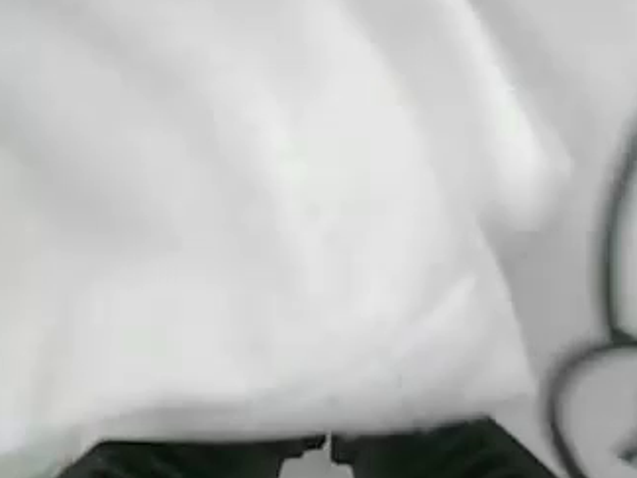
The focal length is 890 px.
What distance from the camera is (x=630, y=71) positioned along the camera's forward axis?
0.125 meters

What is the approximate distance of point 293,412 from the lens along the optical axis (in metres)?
0.113

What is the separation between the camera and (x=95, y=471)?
3.85 inches

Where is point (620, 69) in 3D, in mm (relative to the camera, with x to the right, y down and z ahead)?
(43, -24, 125)

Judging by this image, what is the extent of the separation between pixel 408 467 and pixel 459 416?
13 millimetres

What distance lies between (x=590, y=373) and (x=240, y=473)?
6.5 centimetres

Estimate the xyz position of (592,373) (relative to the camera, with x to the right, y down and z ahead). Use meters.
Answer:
(0.044, 0.021, 0.141)

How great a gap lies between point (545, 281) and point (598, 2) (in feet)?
0.139

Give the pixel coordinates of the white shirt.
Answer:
(138, 104)

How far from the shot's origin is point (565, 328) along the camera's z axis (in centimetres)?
13.9

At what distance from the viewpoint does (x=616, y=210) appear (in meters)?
0.132

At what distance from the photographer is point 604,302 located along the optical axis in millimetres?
137

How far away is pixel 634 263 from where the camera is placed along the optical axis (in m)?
0.135

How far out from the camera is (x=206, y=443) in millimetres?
106
